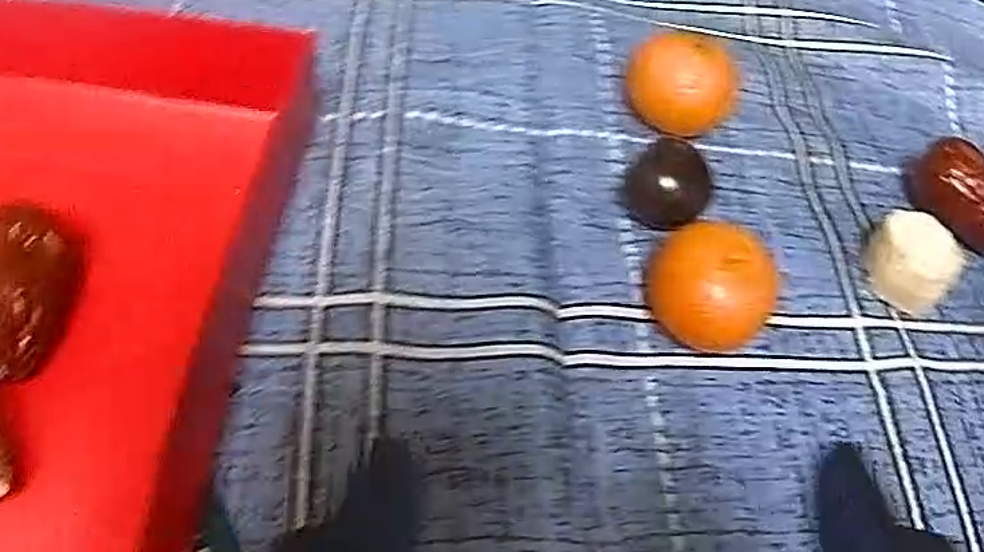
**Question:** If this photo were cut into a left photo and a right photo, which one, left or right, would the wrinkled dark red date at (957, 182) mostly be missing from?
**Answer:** left

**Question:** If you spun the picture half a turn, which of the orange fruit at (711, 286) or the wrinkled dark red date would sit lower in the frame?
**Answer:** the wrinkled dark red date

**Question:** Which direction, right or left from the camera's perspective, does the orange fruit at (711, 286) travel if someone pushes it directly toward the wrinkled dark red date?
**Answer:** right

